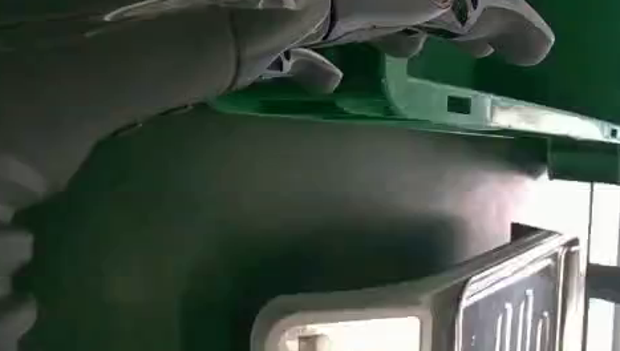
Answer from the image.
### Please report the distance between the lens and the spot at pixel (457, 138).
46.6 cm.

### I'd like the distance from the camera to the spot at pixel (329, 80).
20.5 cm.

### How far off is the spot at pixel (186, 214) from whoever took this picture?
28.2 cm.

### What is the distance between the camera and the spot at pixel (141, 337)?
27.1 cm.

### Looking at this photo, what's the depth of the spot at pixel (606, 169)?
56.7 cm.

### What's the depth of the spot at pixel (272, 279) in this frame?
32.6 cm.

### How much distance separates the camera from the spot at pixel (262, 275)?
32.0 cm.

